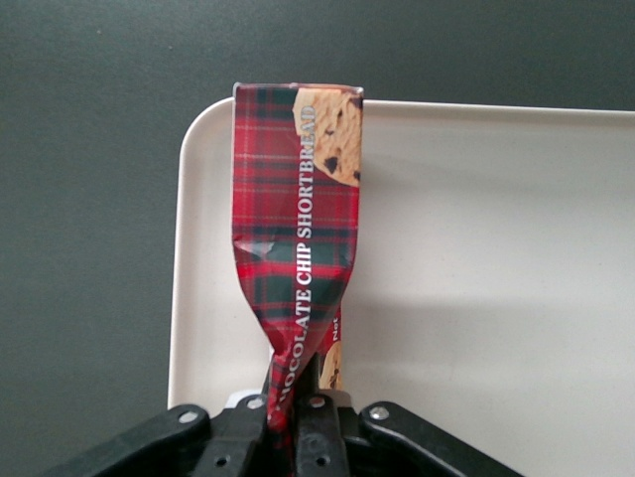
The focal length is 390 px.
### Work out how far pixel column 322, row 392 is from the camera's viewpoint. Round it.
about 5 in

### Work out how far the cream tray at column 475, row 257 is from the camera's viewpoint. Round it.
about 7 in

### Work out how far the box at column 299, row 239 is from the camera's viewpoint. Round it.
about 4 in

